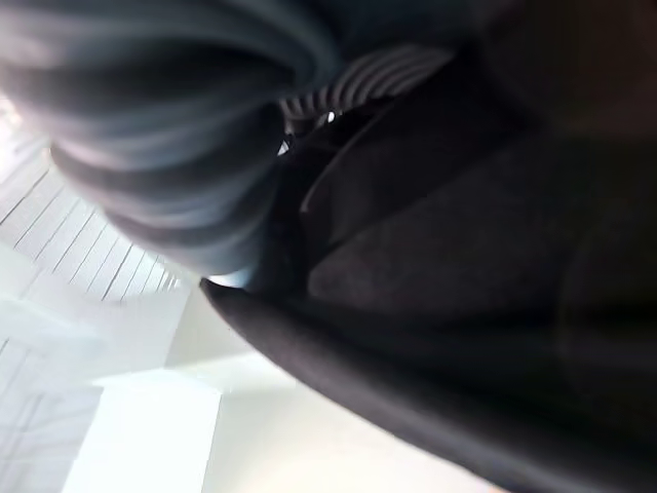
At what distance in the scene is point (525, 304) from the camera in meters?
0.104

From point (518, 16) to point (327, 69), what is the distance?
5.9 centimetres

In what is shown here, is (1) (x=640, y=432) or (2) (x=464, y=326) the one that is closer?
(1) (x=640, y=432)

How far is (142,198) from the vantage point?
74mm

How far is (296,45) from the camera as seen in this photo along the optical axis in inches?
2.69

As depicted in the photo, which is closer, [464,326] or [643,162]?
[643,162]

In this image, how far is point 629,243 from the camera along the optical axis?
7.3cm

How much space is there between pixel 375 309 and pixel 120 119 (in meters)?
0.076

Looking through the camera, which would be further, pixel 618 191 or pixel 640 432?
pixel 618 191

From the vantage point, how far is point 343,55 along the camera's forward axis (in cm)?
8.4

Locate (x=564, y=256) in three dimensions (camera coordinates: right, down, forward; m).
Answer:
(0.079, -0.002, 0.102)

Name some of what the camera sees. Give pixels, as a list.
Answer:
- black cloth (462,258)

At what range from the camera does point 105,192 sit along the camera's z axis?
0.074m

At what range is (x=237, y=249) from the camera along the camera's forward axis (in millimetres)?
94

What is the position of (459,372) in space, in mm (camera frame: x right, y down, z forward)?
(36, 27, 79)

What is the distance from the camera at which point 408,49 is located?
9.0 centimetres

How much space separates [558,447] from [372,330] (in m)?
0.046
